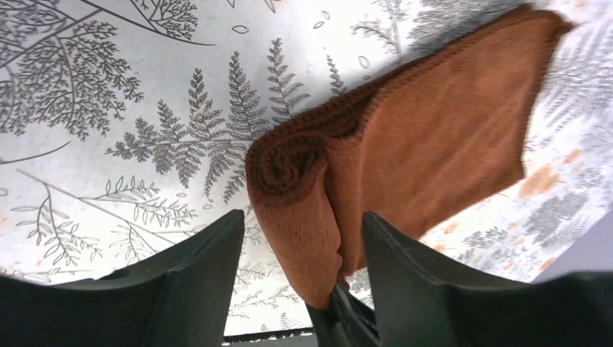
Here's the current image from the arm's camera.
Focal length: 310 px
[INFO] the rust-brown towel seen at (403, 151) z distance from camera: 203 mm
[INFO] left or right from the fingertips to the rust-brown towel: right
